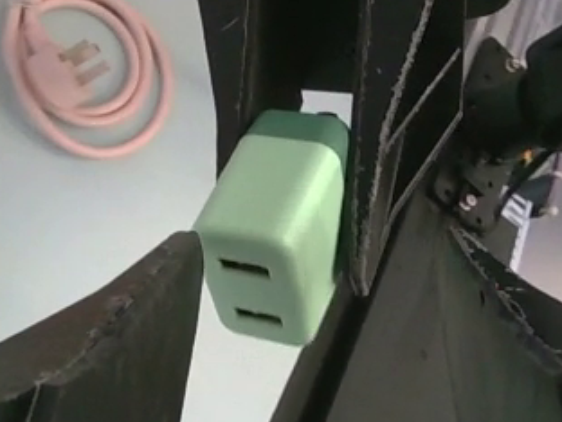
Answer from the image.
<question>What's the depth of the surface at 65,45 in this frame? [centimetres]</question>
<answer>Around 43.5 centimeters</answer>
<question>Who's farther from the camera here, the surface at 380,404 or the surface at 155,294?</question>
<answer>The surface at 380,404</answer>
<question>Estimate the distance between the camera and the surface at 27,202. [centimetres]</question>
<answer>Around 40.0 centimeters</answer>
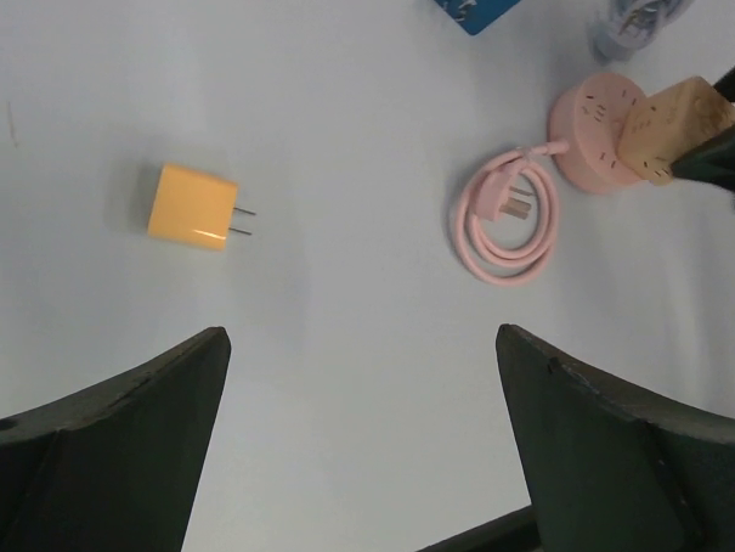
<question>What's the depth of the surface at 503,415 in this frame? [centimetres]</question>
<answer>Around 38.2 centimeters</answer>
<question>Who's farther from the camera here, the surface at 208,480 or the surface at 67,444?</question>
<answer>The surface at 208,480</answer>
<question>Estimate the distance between the camera and the surface at 297,292. [centimetres]</question>
<answer>Around 31.4 centimeters</answer>
